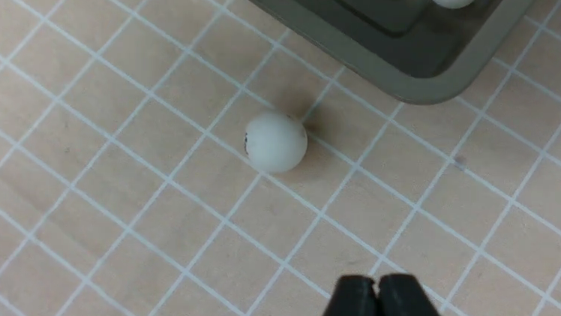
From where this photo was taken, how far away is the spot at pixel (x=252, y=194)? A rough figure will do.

About 447 millimeters from the camera.

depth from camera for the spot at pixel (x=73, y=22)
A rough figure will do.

Looks like 495 millimeters.

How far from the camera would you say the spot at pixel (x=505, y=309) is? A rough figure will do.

Depth: 409 millimeters.

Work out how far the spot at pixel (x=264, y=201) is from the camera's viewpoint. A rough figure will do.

Roughly 445 millimeters from the viewpoint.

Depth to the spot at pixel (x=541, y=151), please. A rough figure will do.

Somewhere near 434 millimeters.

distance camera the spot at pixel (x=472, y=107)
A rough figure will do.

Depth: 447 millimeters.

